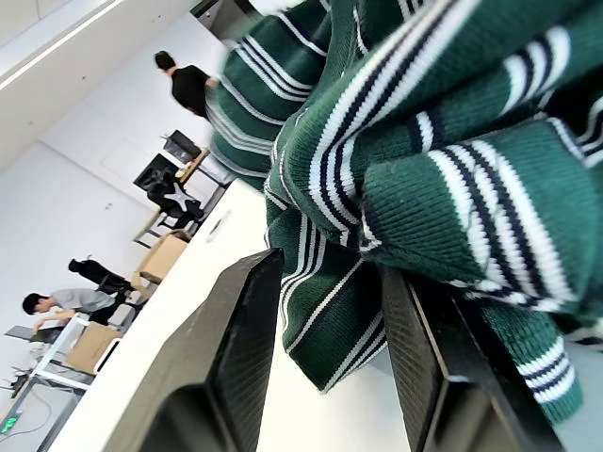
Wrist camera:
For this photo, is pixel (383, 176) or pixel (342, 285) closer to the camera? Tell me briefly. It looks like pixel (383, 176) is nearer.
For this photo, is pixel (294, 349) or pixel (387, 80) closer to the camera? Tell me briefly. It looks like pixel (387, 80) is nearer.
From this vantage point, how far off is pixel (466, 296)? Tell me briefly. About 6.3 centimeters.
